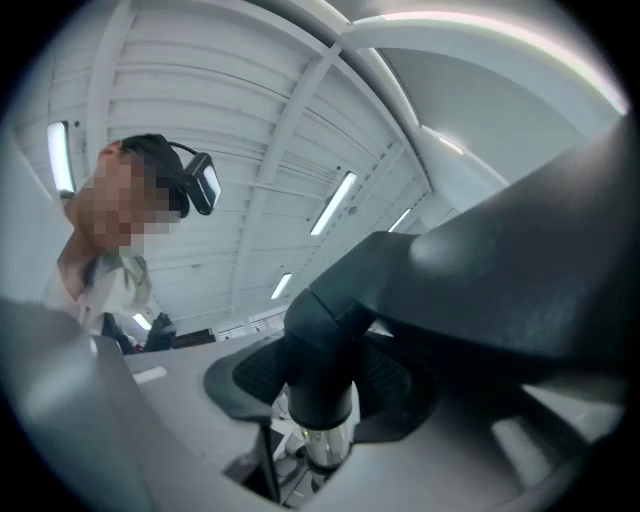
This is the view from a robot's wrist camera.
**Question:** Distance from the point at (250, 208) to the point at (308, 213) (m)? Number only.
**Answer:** 1.07

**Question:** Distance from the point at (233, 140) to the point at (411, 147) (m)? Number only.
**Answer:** 2.92

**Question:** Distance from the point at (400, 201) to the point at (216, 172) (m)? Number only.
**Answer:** 4.67

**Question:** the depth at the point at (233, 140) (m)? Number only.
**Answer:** 1.17

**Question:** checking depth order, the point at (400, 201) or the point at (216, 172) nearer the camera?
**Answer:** point at (216, 172)

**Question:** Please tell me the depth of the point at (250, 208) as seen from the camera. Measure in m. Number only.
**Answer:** 1.86

